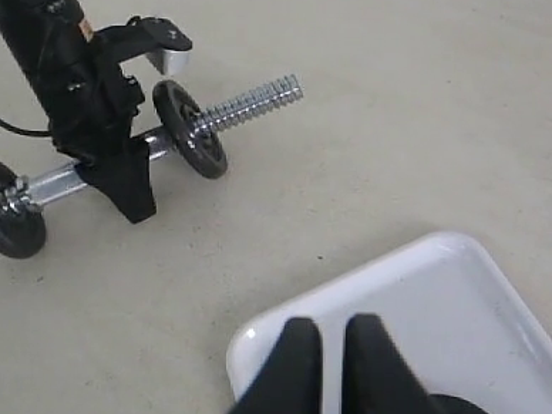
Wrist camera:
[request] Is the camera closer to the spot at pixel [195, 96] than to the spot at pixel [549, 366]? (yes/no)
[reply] No
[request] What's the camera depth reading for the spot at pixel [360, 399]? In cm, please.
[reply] Roughly 9.1 cm
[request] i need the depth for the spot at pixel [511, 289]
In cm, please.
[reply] Roughly 46.6 cm
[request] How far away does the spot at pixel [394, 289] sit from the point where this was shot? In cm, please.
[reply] Roughly 50.1 cm
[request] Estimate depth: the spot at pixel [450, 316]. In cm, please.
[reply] Roughly 47.5 cm
